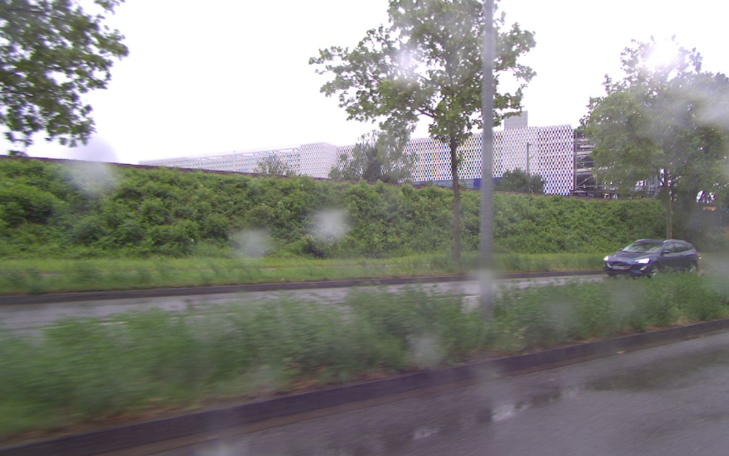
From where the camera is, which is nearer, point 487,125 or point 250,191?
point 487,125

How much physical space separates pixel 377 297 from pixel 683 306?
5.41m

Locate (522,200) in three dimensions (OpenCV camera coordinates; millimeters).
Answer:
(15309, -2555, 42244)

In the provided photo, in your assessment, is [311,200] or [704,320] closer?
[704,320]

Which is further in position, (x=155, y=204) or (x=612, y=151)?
(x=155, y=204)

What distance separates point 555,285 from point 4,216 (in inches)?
997

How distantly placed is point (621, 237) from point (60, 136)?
44.4m

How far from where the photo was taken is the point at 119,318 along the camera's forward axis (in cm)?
1067

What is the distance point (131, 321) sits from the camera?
10664 mm

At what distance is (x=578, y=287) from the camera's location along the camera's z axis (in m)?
7.15

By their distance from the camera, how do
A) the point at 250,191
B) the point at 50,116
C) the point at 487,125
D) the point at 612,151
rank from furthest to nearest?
the point at 250,191, the point at 612,151, the point at 50,116, the point at 487,125

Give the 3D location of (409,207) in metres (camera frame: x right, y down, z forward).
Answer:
(3.55, -1.52, 34.25)

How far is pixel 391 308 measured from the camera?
4.83 m

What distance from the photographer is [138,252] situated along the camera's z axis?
22.2 meters

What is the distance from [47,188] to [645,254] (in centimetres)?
2936

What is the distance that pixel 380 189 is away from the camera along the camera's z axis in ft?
118

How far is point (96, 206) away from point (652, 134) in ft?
105

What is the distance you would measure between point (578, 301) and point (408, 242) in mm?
24194

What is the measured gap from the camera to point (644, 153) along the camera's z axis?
21240 millimetres

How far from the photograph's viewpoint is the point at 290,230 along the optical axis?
27868mm

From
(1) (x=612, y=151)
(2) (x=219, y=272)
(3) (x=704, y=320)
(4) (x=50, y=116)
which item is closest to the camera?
(3) (x=704, y=320)

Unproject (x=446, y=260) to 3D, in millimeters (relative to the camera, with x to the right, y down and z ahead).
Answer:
(2962, 1102, 15715)

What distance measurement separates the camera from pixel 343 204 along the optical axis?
31.8 metres
